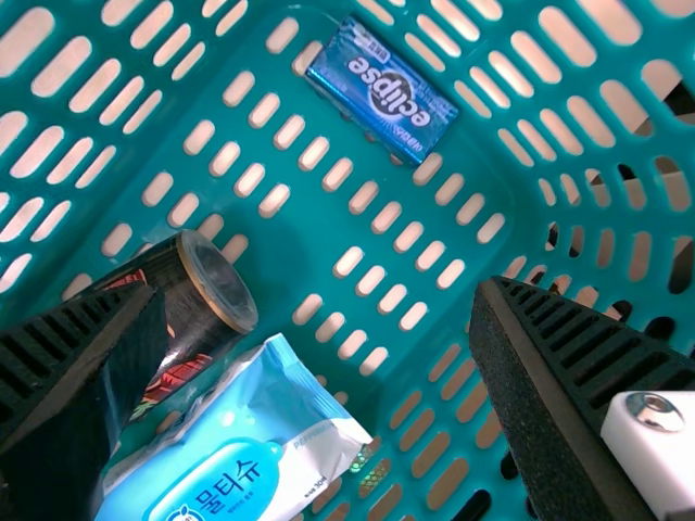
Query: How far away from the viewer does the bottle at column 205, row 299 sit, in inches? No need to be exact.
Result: 7 inches
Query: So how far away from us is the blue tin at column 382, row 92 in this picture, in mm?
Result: 218 millimeters
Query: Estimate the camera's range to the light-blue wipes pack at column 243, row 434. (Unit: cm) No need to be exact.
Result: 21 centimeters
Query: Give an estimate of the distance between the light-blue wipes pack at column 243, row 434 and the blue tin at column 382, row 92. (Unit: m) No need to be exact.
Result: 0.19 meters
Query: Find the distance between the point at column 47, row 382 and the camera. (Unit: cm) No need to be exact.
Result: 8 centimeters
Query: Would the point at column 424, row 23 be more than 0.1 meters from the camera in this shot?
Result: yep
